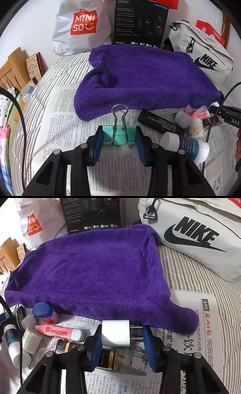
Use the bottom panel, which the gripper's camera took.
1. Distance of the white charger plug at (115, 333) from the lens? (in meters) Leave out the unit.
0.097
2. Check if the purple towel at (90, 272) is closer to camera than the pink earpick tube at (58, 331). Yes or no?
no
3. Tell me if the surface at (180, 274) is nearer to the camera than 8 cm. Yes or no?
no
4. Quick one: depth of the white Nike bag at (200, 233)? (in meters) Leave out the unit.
0.144
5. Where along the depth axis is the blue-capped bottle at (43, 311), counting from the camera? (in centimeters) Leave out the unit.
11.5
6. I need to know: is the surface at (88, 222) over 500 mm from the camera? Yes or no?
no
